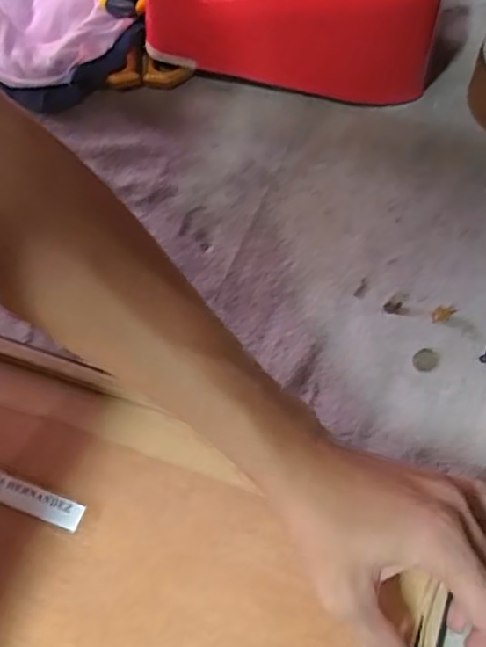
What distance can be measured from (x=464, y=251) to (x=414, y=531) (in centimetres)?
21.1

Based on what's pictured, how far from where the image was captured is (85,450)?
37.8cm

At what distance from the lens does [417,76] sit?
0.448m

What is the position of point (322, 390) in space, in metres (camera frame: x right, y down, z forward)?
(0.050, 0.042, 0.391)

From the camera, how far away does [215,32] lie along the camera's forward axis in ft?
1.460

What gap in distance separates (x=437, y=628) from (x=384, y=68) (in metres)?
0.356

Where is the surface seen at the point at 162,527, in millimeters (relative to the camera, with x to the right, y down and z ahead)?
(-44, 113, 357)

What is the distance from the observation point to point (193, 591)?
13.48 inches

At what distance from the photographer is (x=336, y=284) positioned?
0.417 metres

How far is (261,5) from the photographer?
41.6 centimetres

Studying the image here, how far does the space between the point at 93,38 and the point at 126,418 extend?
0.292 m

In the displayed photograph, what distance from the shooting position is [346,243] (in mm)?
430

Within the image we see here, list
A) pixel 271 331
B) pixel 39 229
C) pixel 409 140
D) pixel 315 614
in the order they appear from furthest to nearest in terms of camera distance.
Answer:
pixel 409 140 > pixel 271 331 > pixel 315 614 > pixel 39 229

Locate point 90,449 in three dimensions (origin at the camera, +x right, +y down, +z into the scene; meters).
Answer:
(-0.088, 0.073, 0.379)

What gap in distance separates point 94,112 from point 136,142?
44 mm

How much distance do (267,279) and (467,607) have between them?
9.07 inches

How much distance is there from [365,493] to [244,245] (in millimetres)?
205

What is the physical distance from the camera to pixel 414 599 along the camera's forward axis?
32.2cm

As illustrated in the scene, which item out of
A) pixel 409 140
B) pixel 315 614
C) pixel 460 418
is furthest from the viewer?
pixel 409 140

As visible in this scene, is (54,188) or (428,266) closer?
(54,188)

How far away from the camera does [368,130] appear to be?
460mm

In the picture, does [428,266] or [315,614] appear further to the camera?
[428,266]
